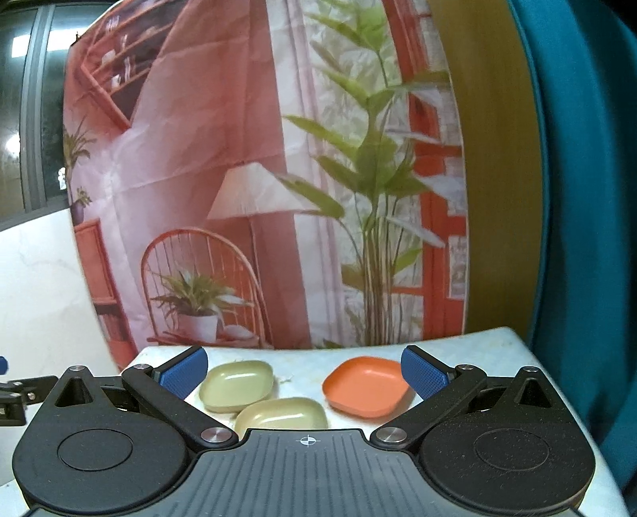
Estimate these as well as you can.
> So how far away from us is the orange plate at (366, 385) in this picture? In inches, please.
19.8 inches.
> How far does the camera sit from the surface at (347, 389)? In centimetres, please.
50.3 centimetres.
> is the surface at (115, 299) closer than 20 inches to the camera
No.
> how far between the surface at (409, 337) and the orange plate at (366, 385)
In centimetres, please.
21.8 centimetres.
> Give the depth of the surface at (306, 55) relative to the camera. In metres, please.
0.519 metres.
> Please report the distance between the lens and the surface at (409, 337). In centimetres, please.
66.6 centimetres.
